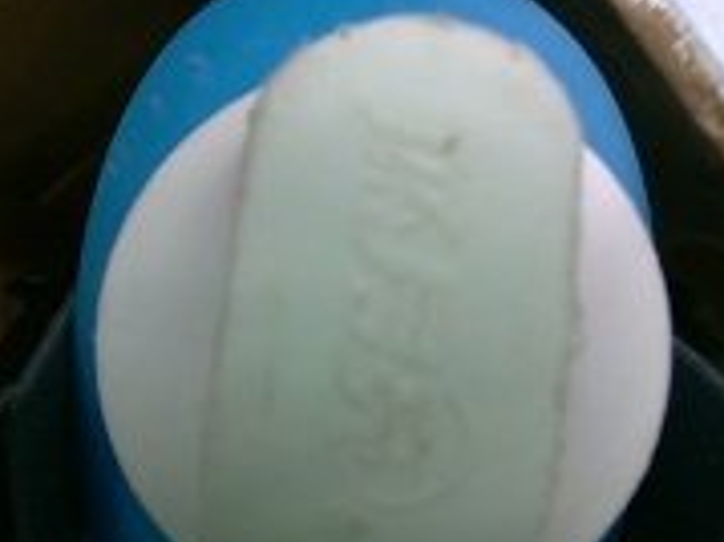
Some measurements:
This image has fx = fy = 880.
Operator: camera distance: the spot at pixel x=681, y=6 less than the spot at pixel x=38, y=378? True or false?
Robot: false
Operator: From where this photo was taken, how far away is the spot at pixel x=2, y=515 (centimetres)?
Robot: Approximately 7.3cm.
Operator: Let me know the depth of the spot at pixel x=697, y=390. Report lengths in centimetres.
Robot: I'd estimate 8.8cm.
